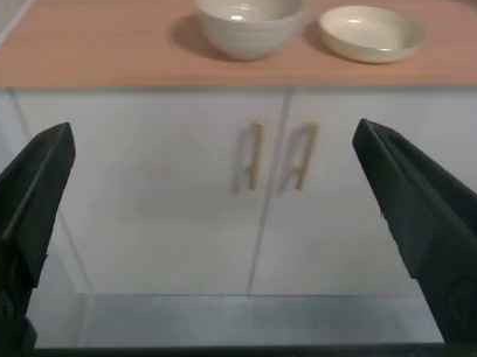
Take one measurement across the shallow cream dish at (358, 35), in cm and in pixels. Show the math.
Real size ≈ 14.4 cm
Edge pixels: (320, 35), (420, 35)
Size in pixels = 420 - 320 = 100 px
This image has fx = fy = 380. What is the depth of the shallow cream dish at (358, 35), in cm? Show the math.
Distance = focal length · real size / size in pixels = 380 · 14.4 / 100 = 54.7 cm
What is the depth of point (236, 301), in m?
1.062
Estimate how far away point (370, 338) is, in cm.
98.3
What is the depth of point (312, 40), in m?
0.566
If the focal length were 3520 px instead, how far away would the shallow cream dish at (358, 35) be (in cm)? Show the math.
Distance = focal length · real size / size in pixels = 3520 · 14.4 / 100 = 506.9 cm
